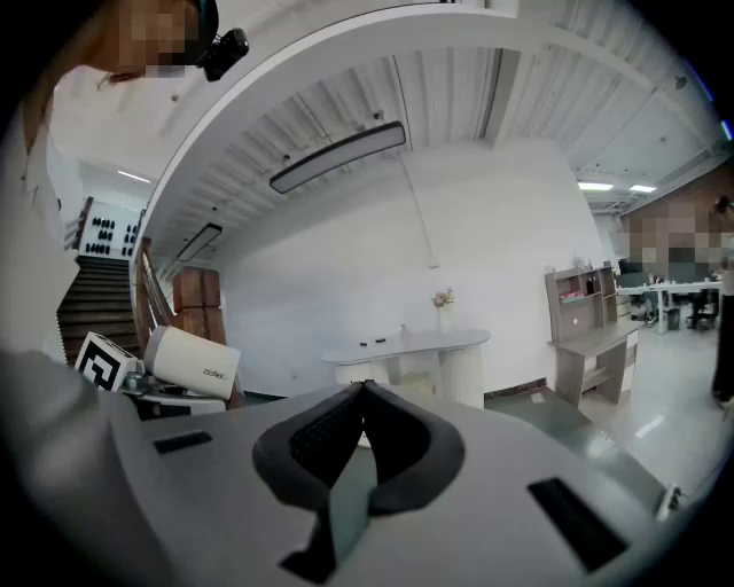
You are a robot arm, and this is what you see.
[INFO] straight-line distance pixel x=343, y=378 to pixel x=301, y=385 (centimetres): 106.0
